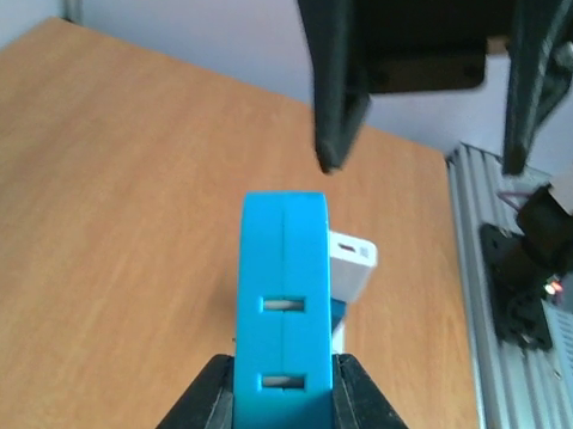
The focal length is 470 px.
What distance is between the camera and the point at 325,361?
7.7 centimetres

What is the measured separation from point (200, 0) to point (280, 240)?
30.31 inches

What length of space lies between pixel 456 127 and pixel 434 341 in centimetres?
45.0

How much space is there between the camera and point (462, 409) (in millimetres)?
471

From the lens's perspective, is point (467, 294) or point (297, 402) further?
point (467, 294)

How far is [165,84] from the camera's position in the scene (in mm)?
723

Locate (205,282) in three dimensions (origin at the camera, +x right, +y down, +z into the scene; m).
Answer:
(-0.085, 0.071, 0.489)

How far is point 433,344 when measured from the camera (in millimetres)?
518

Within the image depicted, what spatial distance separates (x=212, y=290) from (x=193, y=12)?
0.509 metres

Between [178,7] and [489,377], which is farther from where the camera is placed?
[178,7]

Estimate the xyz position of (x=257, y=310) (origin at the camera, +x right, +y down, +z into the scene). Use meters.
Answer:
(-0.005, 0.016, 0.080)

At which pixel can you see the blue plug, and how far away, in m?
(282, 344), 0.078 m

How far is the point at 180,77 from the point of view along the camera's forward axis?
748mm

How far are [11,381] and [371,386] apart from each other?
1.277 feet

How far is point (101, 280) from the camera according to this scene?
0.456m

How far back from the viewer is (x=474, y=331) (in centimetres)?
55.9

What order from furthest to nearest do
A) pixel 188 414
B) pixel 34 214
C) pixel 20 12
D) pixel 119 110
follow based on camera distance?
pixel 20 12
pixel 119 110
pixel 34 214
pixel 188 414

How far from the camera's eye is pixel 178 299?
0.466m
